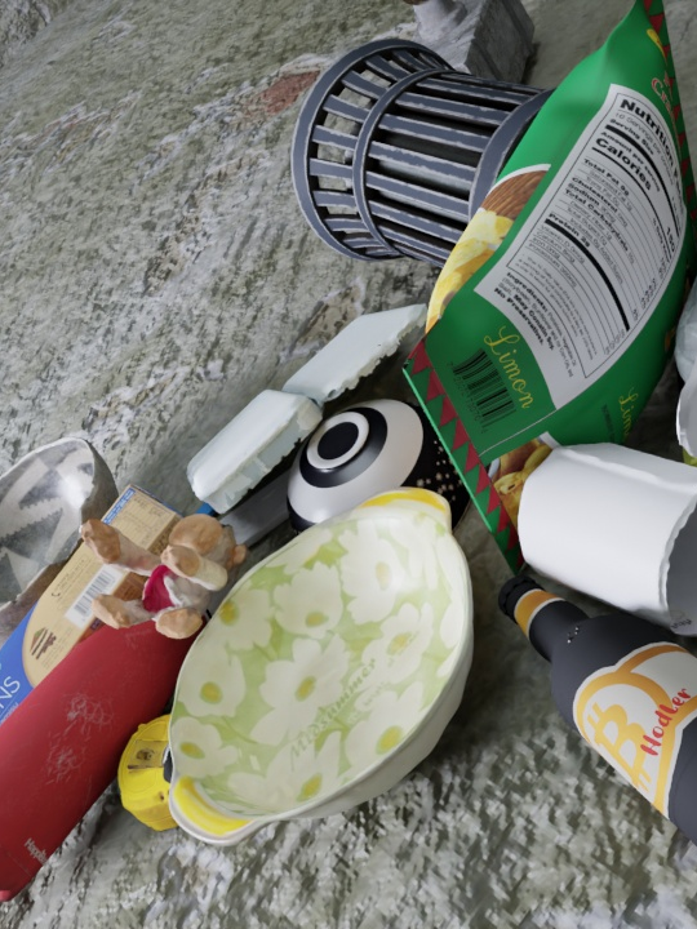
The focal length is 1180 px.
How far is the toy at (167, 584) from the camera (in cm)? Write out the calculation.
Endpoints: (89, 547), (245, 547)
Actual span ≈ 9.4 cm
Apparent span = 245 − 89 = 156 px
Depth = focal length × actual span ÷ apparent span = 1180 × 9.4 ÷ 156 = 71.1 cm
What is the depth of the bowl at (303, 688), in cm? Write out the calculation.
Endpoints: (439, 496), (186, 832)
Actual span ≈ 22.5 cm
Apparent span = √((439 − 186)² + (832 − 496)²) = 421 px
Depth = focal length × actual span ÷ apparent span = 1180 × 22.5 ÷ 421 = 63.1 cm
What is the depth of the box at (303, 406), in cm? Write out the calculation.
Endpoints: (205, 504), (414, 304)
Actual span ≈ 19.7 cm
Apparent span = √((414 − 205)² + (504 − 304)²) = 289 px
Depth = focal length × actual span ÷ apparent span = 1180 × 19.7 ÷ 289 = 80.4 cm
